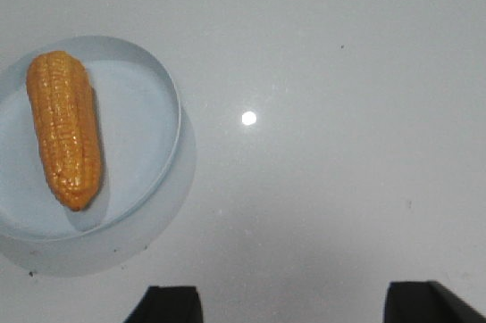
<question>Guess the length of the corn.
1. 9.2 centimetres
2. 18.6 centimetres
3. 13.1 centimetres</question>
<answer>3. 13.1 centimetres</answer>
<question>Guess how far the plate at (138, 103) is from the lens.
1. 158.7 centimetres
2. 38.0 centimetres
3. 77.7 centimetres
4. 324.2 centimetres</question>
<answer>2. 38.0 centimetres</answer>
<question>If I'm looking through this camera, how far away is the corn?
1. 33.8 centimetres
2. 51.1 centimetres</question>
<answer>1. 33.8 centimetres</answer>
